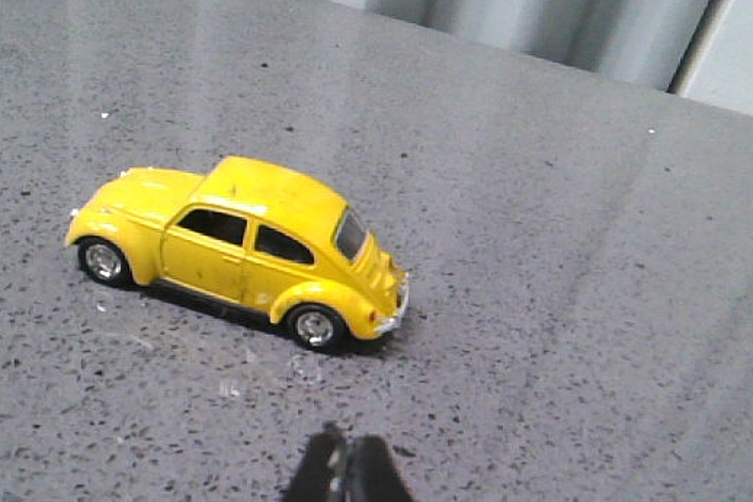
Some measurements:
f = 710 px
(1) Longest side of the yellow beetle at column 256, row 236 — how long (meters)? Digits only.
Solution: 0.103
